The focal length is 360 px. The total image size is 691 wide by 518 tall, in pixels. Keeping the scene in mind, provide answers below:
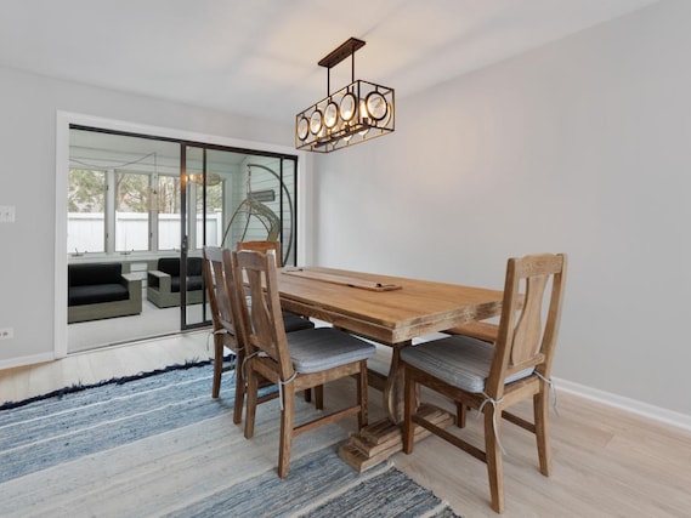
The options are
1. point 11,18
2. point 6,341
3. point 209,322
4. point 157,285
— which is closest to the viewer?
point 11,18

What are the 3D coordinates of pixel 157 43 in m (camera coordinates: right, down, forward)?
(-1.33, -1.53, 2.50)

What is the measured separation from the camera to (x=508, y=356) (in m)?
1.44

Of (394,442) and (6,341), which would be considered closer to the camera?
(394,442)

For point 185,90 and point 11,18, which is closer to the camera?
point 11,18

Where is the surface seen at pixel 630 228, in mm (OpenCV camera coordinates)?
(1775, -189, 2346)

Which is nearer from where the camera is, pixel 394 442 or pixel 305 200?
pixel 394 442

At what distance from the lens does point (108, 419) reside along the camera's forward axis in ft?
6.79

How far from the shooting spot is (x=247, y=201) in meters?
4.39

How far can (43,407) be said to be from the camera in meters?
2.20

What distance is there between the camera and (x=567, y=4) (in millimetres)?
2200

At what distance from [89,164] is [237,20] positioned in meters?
4.73

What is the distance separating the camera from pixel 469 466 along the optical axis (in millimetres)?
1744

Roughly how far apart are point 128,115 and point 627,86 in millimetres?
3946

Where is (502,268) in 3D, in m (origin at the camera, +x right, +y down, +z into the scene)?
(1.25, 0.08, 2.97)

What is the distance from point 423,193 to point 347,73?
128 cm

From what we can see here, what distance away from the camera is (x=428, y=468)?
1.71 meters

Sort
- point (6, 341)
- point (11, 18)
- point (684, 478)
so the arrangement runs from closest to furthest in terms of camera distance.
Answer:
point (684, 478)
point (11, 18)
point (6, 341)

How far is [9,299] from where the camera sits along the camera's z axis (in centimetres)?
283

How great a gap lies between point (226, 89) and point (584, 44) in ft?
9.32

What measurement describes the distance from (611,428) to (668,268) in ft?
3.26

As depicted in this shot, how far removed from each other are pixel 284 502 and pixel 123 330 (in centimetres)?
340

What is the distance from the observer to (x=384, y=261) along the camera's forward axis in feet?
13.0
